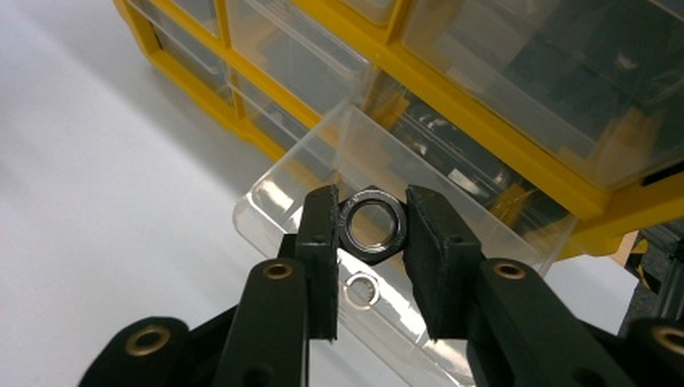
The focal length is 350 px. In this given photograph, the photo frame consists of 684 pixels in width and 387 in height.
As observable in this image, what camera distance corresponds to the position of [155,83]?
380mm

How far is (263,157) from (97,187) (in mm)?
158

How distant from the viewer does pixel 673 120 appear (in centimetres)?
11.4

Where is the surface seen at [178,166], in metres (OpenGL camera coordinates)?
(-0.162, 0.026, -0.349)

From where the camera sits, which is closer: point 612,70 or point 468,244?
point 468,244

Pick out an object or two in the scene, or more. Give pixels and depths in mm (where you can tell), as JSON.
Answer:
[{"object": "open drawer", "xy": [286, 191], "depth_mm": 155}, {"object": "steel hex nut", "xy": [371, 224]}, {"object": "small split washer", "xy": [362, 291]}]

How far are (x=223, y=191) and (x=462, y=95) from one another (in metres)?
0.258

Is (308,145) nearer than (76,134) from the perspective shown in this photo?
Yes

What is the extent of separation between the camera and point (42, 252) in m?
0.302

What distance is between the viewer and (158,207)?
331 mm

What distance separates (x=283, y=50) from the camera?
8.70 inches

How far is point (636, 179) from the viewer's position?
0.135 m

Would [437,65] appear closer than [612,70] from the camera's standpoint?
No

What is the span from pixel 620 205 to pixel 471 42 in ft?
0.288

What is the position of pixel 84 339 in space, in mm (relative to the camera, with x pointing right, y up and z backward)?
(-209, -119, -283)

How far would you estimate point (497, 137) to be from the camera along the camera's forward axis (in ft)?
0.507

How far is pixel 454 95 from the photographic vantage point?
0.157 m

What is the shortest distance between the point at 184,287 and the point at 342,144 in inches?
8.69
